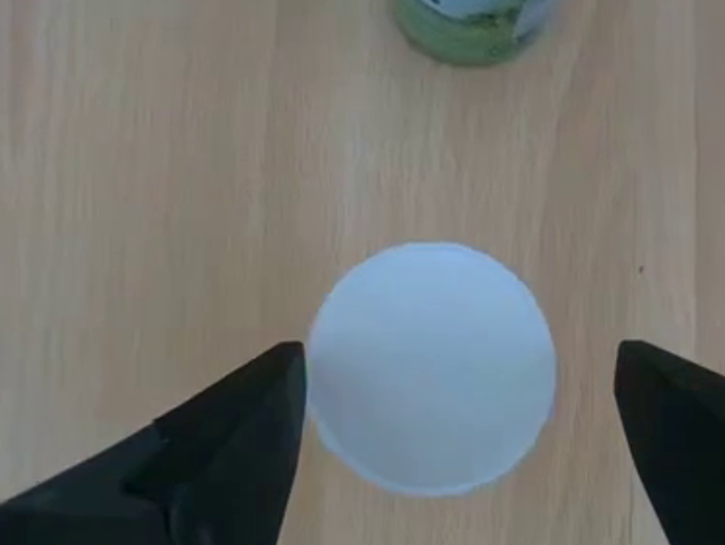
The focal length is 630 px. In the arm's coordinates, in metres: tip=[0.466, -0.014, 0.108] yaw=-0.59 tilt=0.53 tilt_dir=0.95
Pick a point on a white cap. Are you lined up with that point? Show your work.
White cap: at (431, 342)
Spot straight below the gripper: (468, 379)
Gap right in the image ≈ -0.007 m
Gap up in the image ≈ 0.007 m
Image right, in the arm's axes = (cos(yaw), sin(yaw)) = (cos(-0.59), sin(-0.59)) = (0.831, -0.556)
Image up, in the arm's axes = (-sin(yaw), cos(yaw)) = (0.556, 0.831)
Move = gap right * image right + gap up * image up = -0.007 * (0.831, -0.556) + 0.007 * (0.556, 0.831) = (-0.002, 0.010) m
Target = tip + move = (0.466, -0.014) + (-0.002, 0.010) = (0.464, -0.004) m
Length of the move = sqrt((-0.002)^2 + 0.010^2) = 0.010 m
Lined up (within 0.02 m)? 0.010 < 0.02, so yes
